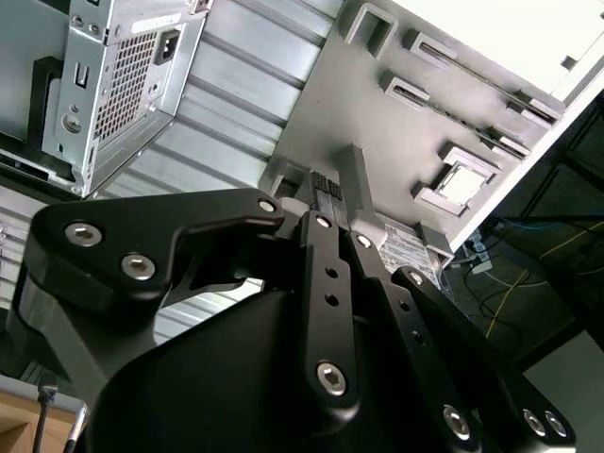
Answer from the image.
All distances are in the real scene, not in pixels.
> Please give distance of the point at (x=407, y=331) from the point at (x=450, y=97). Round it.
The vector from the point at (x=407, y=331) to the point at (x=450, y=97) has a length of 29 cm.
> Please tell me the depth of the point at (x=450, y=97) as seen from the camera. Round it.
The camera is separated from the point at (x=450, y=97) by 32 cm.
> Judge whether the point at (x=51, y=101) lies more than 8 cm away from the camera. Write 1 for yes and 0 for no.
1
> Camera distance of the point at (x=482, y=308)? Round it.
The camera is separated from the point at (x=482, y=308) by 150 cm.
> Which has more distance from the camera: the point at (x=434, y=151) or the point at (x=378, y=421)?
Measured from the camera, the farther of the point at (x=378, y=421) and the point at (x=434, y=151) is the point at (x=434, y=151).
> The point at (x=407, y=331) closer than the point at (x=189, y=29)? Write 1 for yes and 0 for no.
1
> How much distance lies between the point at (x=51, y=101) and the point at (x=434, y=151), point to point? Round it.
Measured point to point, the point at (x=51, y=101) and the point at (x=434, y=151) are 30 cm apart.
